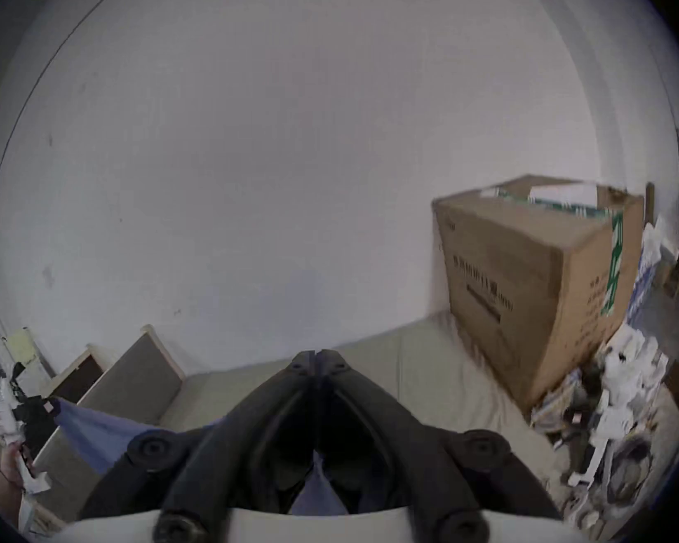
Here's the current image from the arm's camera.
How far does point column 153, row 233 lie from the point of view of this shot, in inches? 31.8 inches
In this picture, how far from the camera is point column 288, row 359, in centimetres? 105.5 centimetres
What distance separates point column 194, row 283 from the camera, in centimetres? 90.7 centimetres
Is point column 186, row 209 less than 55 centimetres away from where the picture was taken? No
